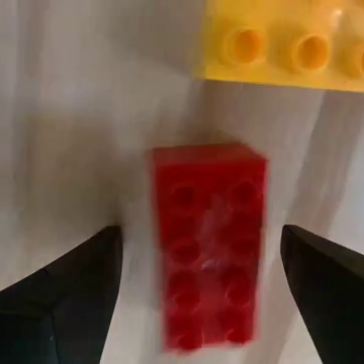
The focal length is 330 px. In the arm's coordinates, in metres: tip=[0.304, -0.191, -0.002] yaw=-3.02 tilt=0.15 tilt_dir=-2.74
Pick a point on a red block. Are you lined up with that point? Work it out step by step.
Red block: at (208, 243)
Spot straight below the gripper: (205, 237)
Error right in the image ≈ -0.002 m
Error up in the image ≈ 0.006 m
Image right, in the arm's axes = (cos(yaw), sin(yaw)) = (cos(-3.02), sin(-3.02)) = (-0.993, -0.121)
Image up, in the arm's axes = (-sin(yaw), cos(yaw)) = (0.121, -0.993)
Move = error right * image right + error up * image up = -0.002 * (-0.993, -0.121) + 0.006 * (0.121, -0.993) = (0.003, -0.006) m
New position = tip + move = (0.304, -0.191) + (0.003, -0.006) = (0.307, -0.197) m
Distance to move = sqrt(0.003^2 + (-0.006)^2) = 0.007 m
Lined up (within 0.02 m)? 0.007 < 0.02, so yes
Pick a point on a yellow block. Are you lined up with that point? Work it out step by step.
Yellow block: at (330, 43)
Spot straight below the gripper: (205, 237)
Error right in the image ≈ 0.023 m
Error up in the image ≈ 0.060 m
Image right, in the arm's axes = (cos(yaw), sin(yaw)) = (cos(-3.02), sin(-3.02)) = (-0.993, -0.121)
Image up, in the arm's axes = (-sin(yaw), cos(yaw)) = (0.121, -0.993)
Move = error right * image right + error up * image up = 0.023 * (-0.993, -0.121) + 0.060 * (0.121, -0.993) = (-0.016, -0.062) m
New position = tip + move = (0.304, -0.191) + (-0.016, -0.062) = (0.288, -0.253) m
Distance to move = sqrt((-0.016)^2 + (-0.062)^2) = 0.064 m
Lined up (within 0.02 m)? 0.064 >= 0.02, so no
